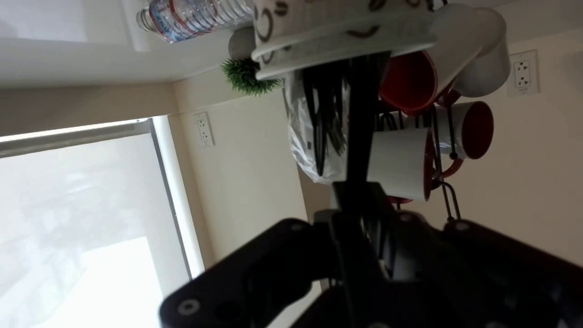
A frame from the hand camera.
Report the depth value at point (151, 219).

It's 117.4 cm away.

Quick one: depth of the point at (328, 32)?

Looks like 12.8 cm.

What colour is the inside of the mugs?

red

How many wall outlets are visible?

There are two wall outlets.

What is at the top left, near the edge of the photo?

a clear plastic bottle

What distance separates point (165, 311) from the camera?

That's 8.0 cm.

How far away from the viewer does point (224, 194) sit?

It's 115.3 cm away.

